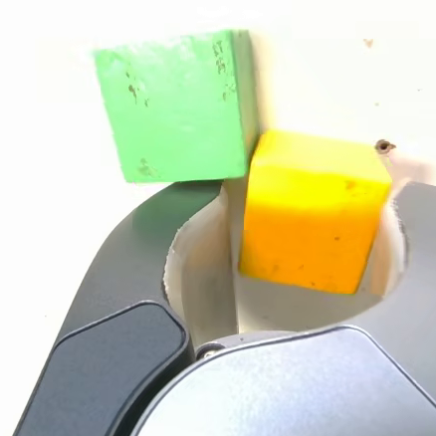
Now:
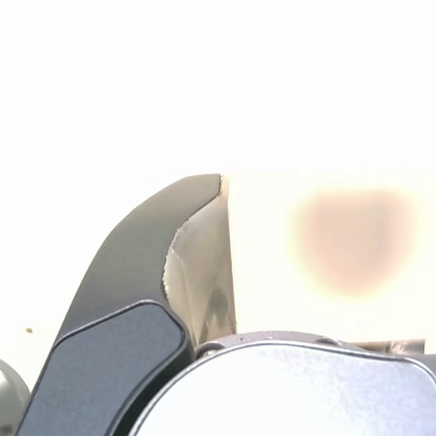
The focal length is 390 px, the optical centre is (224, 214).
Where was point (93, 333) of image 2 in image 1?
on the gripper
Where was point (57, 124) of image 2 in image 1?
out of view
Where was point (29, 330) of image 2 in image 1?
out of view
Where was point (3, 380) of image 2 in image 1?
out of view
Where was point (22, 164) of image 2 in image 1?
out of view
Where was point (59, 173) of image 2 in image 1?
out of view
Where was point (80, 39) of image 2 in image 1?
out of view
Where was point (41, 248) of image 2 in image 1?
out of view
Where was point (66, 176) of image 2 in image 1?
out of view
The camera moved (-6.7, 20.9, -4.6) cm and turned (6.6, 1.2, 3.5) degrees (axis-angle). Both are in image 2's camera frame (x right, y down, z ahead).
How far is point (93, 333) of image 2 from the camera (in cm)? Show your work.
In image 1: it moves with the camera, so can't triangulate
Estimated depth ≈ 7.0 cm
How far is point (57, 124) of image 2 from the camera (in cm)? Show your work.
In image 1: out of view, so can't triangulate
Estimated depth ≈ 27.7 cm
